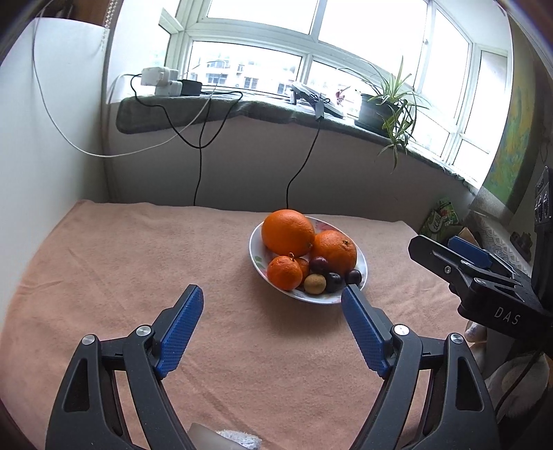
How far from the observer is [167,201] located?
0.501 metres

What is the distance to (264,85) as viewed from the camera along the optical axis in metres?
1.050

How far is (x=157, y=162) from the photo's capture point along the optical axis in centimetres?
43.8

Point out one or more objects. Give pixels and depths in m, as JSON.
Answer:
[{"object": "white flowered bowl", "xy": [257, 254], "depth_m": 0.284}, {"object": "pink cloth", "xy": [121, 262], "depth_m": 0.243}, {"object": "brown kiwi", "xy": [314, 283], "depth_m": 0.246}]

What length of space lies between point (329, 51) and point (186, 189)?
114.9 centimetres

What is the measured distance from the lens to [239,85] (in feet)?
3.369

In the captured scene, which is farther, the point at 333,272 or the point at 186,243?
the point at 186,243

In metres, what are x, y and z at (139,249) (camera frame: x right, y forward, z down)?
(-0.198, 0.272, 0.028)

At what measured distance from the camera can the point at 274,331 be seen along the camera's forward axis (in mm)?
223

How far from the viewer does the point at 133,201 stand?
1.588 ft

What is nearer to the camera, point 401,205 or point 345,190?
point 345,190

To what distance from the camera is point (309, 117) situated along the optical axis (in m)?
0.451

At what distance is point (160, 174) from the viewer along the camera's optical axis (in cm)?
45.6

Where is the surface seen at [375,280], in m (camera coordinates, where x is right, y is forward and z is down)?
(0.174, 0.321, 0.085)

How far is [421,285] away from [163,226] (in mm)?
484

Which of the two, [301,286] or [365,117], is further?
[365,117]

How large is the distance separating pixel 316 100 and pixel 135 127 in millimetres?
494

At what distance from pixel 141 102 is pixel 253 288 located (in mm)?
456
